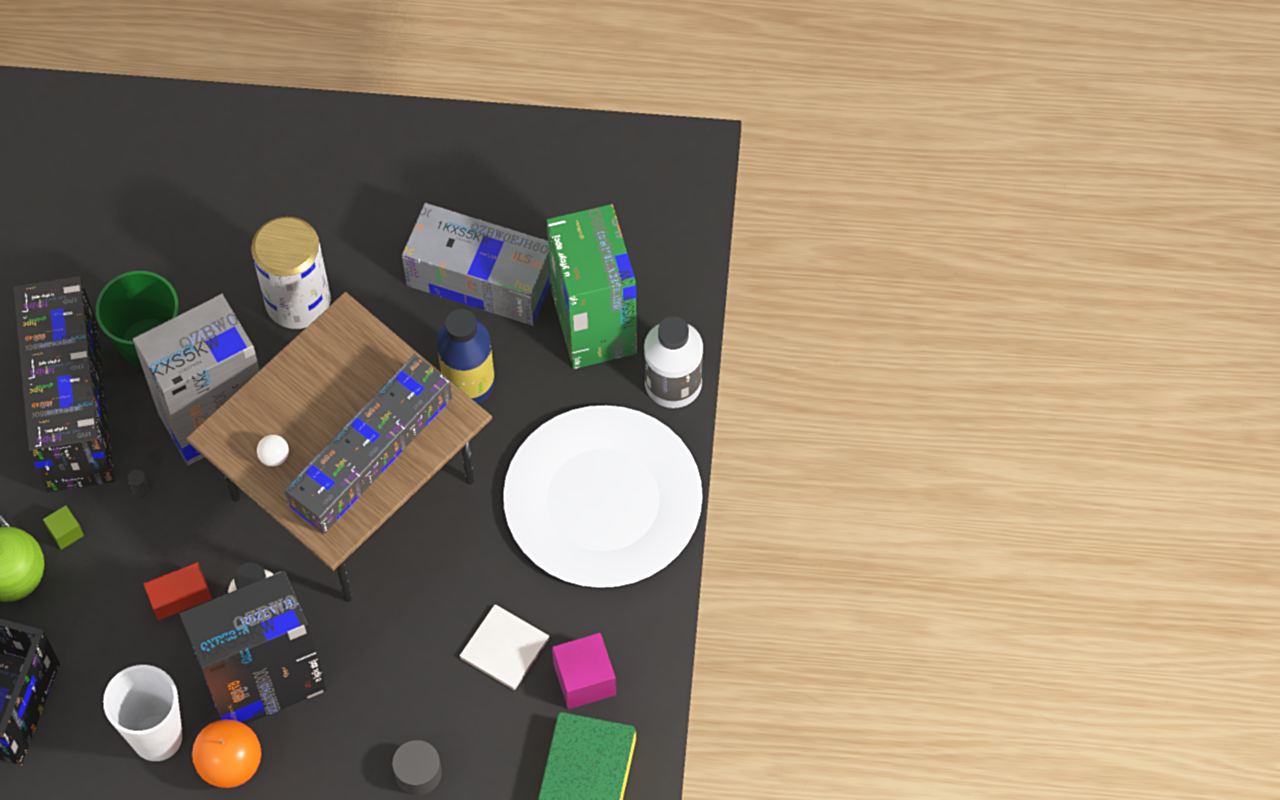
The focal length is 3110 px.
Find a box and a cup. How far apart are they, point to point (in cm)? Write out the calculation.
Box: pixel (368, 443), depth ≈ 287.9 cm
Cup: pixel (145, 711), depth ≈ 294.4 cm
Gap in the image plane ≈ 33.4 cm
Depth gap = 294.4 − 287.9 = 6.5 cm
Distance = √(gap in the image plane² + depth gap²) = √(33.4² + 6.5²) = 34.0 cm
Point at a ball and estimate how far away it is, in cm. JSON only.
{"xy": [272, 450], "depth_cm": 288.9}
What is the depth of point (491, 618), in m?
2.993
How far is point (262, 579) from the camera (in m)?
2.834
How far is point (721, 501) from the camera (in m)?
3.805
